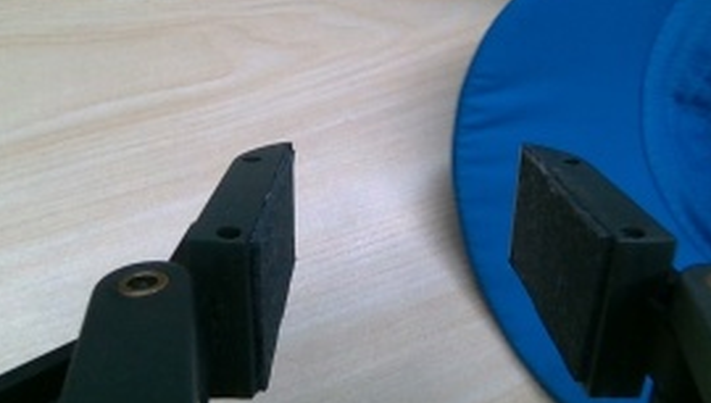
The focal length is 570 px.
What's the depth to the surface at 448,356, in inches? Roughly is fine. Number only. 6
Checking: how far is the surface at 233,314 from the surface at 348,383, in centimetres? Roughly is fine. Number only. 7
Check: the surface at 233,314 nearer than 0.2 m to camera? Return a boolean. True
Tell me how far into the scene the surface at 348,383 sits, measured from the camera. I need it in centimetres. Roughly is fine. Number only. 14
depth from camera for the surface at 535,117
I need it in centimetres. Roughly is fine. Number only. 18
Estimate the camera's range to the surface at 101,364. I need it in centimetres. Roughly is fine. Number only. 6
